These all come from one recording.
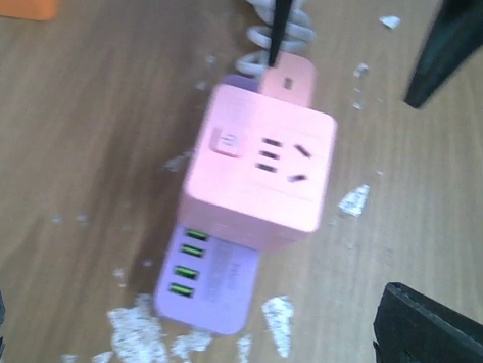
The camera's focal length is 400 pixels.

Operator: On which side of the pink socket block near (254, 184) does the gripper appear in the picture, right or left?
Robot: left
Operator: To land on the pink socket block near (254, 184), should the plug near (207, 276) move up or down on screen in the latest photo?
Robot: up
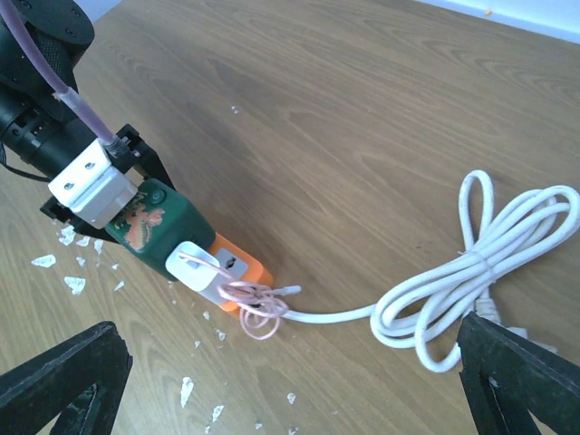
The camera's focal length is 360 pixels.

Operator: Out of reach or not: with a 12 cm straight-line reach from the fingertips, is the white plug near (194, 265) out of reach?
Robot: yep
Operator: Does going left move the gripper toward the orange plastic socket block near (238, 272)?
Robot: yep
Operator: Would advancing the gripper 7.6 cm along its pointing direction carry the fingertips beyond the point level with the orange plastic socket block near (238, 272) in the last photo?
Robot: nope
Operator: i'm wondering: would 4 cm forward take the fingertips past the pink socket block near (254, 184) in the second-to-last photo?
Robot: nope
